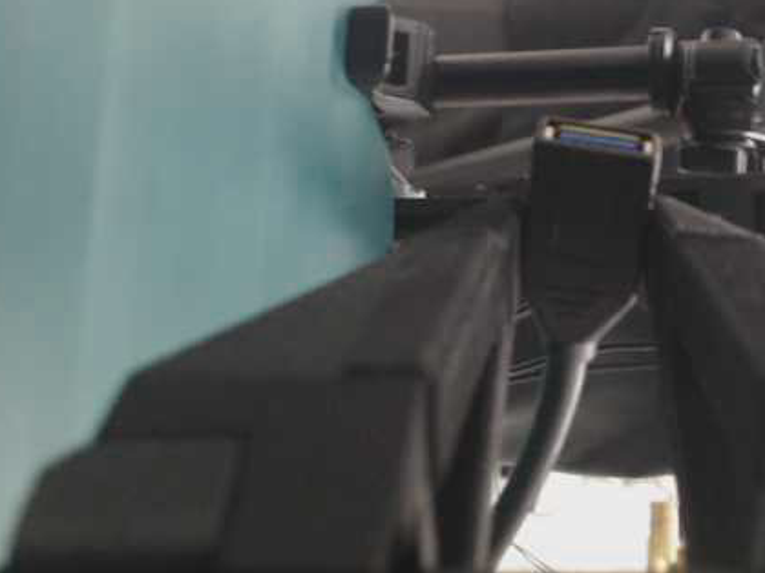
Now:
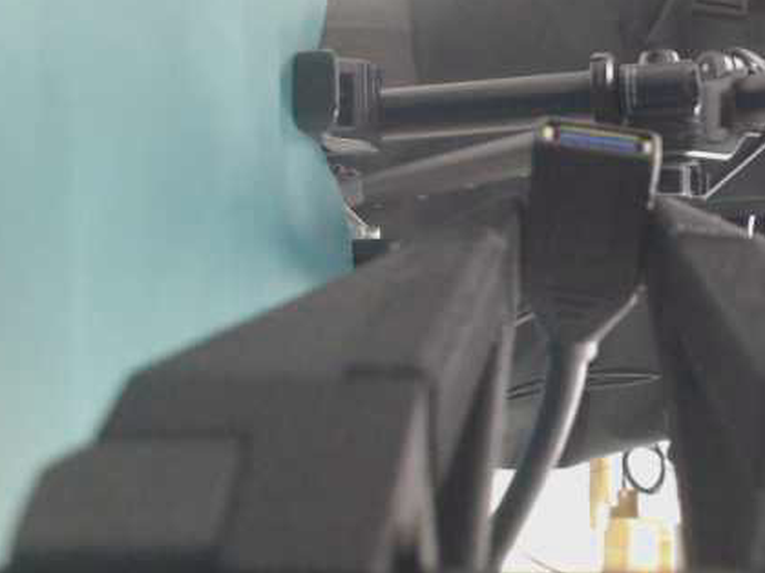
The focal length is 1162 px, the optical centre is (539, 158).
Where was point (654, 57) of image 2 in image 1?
[716, 34]
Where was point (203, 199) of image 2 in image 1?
[243, 134]
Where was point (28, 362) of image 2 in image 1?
[44, 259]
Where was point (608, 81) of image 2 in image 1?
[666, 56]
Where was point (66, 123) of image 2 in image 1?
[103, 29]
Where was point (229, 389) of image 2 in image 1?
on the gripper
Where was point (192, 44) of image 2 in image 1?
out of view
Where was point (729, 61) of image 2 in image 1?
out of view
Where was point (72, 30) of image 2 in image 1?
out of view
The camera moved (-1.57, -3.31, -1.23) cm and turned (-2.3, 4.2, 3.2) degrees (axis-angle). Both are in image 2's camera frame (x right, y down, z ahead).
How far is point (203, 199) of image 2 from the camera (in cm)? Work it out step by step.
In image 1: (243, 134)
Lens distortion: small
With the camera's turn undone = (243, 134) rotated by (2.3, -4.2, -3.2) degrees = (148, 106)
Parallax in y = 106 − 199 = -93 px
Pixels from centre = 106 − 158 = -52 px
Depth = (focal length × move down − pixels from centre × move ahead) ÷ parallax = (1162 × (-3.31) − (-52) × (-1.23)) ÷ (-93) = (-3846.22 − 63.96) ÷ (-93) = -3910.18 ÷ (-93) = 42.0 cm
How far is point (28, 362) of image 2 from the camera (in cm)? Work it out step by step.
In image 1: (44, 259)
Lens distortion: small
With the camera's turn undone = (44, 259) rotated by (2.3, -4.2, -3.2) degrees = (-53, 246)
Parallax in y = 246 − 362 = -116 px
Pixels from centre = 246 − 158 = 88 px
Depth = (focal length × move down − pixels from centre × move ahead) ÷ parallax = (1162 × (-3.31) − 88 × (-1.23)) ÷ (-116) = (-3846.22 − (-108.24)) ÷ (-116) = -3737.98 ÷ (-116) = 32.2 cm
